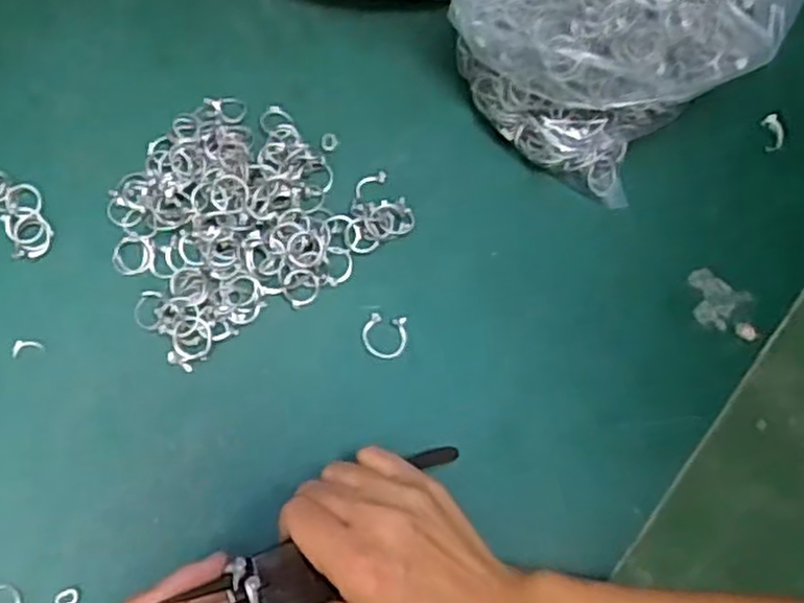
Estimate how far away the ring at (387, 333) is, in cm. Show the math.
Edge pixels: (378, 311), (379, 360)
Physical span ≈ 2.6 cm
Span in the image = √((379 - 378)² + (360 - 311)²) = 49 px
Focal length ≈ 770 px
Distance = focal length · physical span / span in the image = 770 · 2.6 / 49 = 40.9 cm
